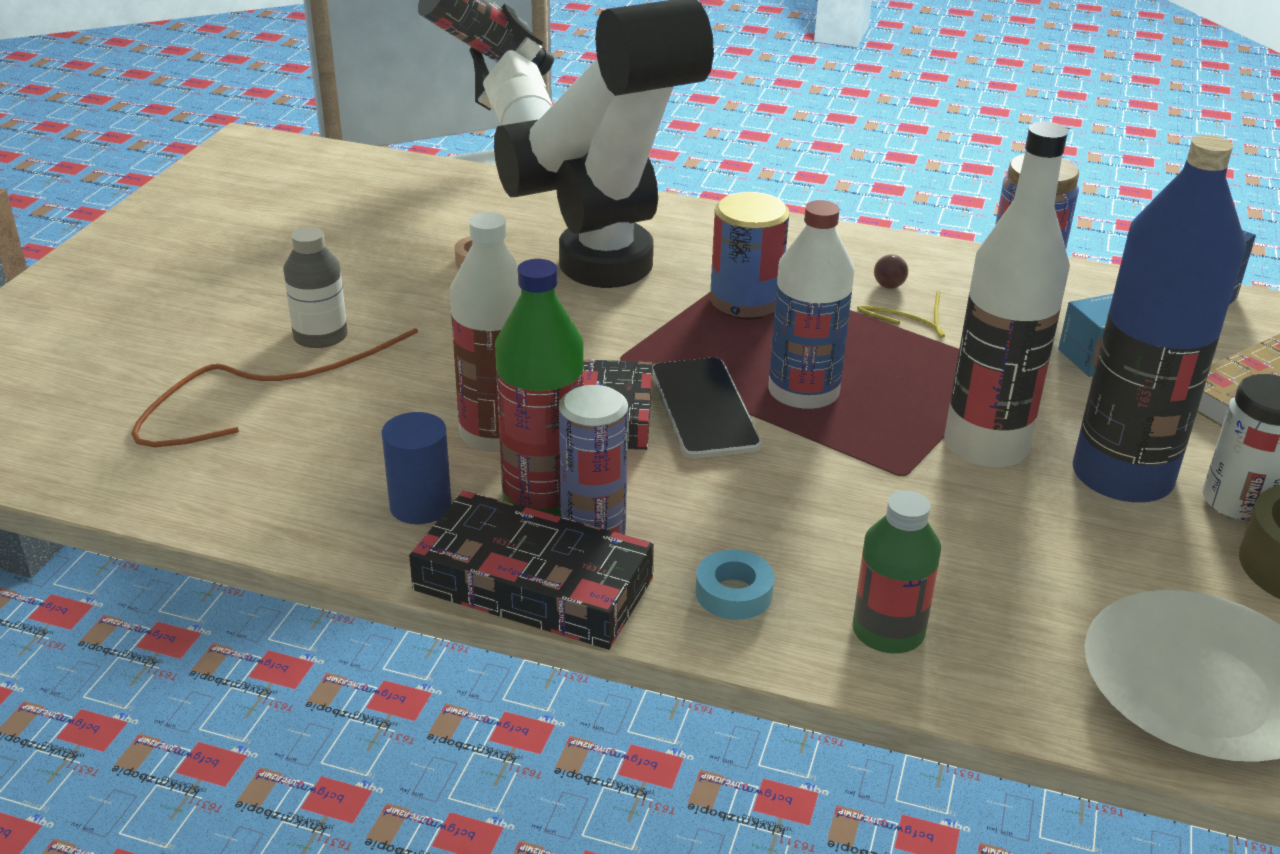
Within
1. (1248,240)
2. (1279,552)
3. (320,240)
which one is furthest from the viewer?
(1248,240)

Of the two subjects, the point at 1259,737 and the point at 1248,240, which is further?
the point at 1248,240

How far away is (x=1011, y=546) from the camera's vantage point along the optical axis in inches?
45.99

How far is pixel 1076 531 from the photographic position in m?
1.185

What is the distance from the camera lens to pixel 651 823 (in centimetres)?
193.7

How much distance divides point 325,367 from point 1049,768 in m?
0.751

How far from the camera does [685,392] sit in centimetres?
132.6

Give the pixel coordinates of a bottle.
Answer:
(897, 576)

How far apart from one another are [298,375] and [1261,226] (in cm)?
278.2

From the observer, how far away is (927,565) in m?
1.019

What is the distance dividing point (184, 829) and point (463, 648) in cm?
48.8

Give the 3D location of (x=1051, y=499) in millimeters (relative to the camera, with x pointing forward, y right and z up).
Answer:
(1220, 352, -62)

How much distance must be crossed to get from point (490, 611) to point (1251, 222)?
289.8 cm

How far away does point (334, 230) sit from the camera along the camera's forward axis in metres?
1.594

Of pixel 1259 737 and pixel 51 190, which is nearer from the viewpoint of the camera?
pixel 1259 737

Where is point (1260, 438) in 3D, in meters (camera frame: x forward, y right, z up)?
(1.146, 0.499, -0.009)

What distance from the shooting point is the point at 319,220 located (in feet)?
5.292

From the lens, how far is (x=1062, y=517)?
120.0 centimetres
